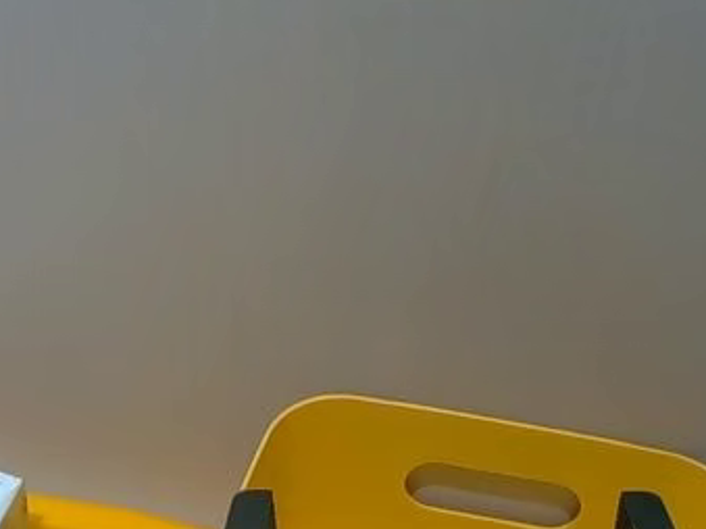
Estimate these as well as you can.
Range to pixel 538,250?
Around 11.7 inches.
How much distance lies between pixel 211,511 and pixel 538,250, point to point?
Around 8.8 inches.
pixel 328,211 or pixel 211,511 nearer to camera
Pixel 328,211.
